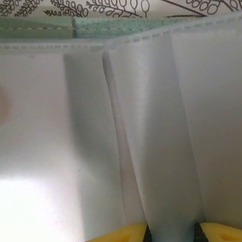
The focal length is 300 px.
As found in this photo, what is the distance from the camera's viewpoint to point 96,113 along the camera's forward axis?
8.4cm

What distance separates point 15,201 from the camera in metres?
0.102

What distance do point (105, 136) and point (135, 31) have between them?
0.030m

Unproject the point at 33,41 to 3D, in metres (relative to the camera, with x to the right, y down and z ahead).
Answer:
(-0.023, -0.022, 0.087)

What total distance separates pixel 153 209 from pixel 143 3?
0.186 feet

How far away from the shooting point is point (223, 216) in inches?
3.25

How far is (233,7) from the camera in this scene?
73 mm

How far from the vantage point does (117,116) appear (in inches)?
3.26

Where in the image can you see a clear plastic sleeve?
[163,166]

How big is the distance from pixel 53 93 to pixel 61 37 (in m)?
0.017

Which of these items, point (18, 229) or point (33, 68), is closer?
point (33, 68)

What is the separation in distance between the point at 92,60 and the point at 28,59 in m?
0.018

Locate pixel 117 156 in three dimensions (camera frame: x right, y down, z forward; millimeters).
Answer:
(-1, 10, 86)

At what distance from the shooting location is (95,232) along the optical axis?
98mm

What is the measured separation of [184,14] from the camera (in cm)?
7.7

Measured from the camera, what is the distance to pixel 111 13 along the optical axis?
0.277ft

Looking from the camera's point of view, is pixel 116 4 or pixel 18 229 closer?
pixel 116 4
